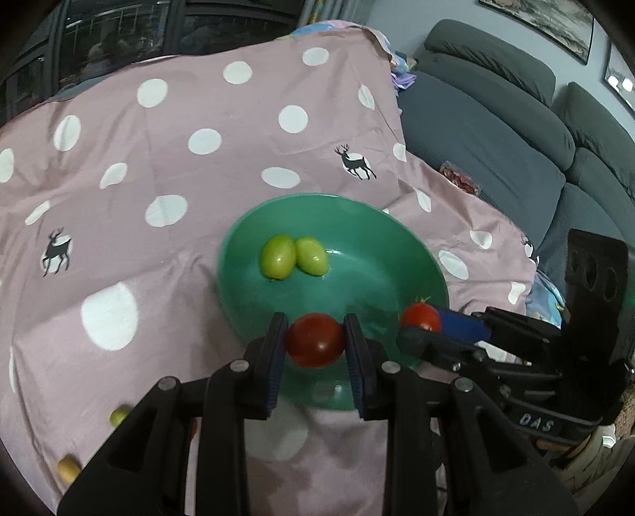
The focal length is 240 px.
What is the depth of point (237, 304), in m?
0.215
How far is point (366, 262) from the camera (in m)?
0.304
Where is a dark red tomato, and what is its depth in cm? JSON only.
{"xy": [315, 339], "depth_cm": 10.5}
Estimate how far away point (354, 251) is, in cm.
30.6
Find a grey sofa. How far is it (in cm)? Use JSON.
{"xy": [496, 130], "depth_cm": 53.6}
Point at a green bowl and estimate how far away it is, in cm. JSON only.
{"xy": [356, 222], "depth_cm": 28.8}
